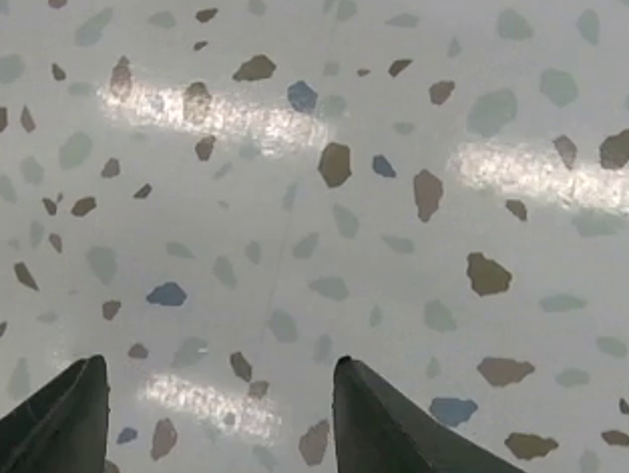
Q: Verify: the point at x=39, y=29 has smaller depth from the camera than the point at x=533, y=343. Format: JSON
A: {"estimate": false}
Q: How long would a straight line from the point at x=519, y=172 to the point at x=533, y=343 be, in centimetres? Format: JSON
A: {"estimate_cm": 6.8}
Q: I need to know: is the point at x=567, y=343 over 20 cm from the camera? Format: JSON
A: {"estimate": true}
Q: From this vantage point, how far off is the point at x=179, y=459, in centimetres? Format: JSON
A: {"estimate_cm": 35.4}
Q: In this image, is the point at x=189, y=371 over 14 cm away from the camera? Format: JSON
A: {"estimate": true}
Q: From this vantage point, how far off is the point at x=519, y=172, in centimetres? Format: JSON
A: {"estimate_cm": 32.5}
